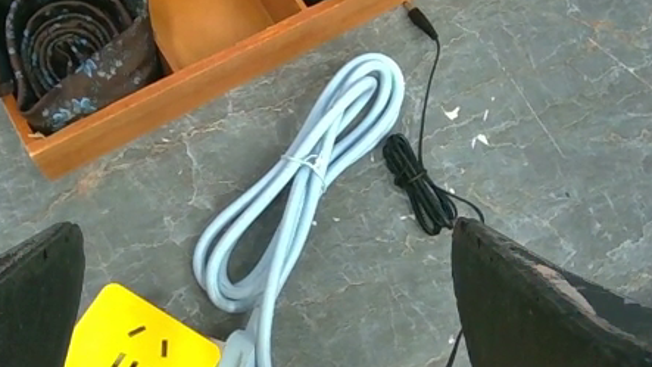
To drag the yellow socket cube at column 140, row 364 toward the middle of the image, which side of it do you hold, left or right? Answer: right
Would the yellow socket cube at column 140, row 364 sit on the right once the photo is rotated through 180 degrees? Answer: yes
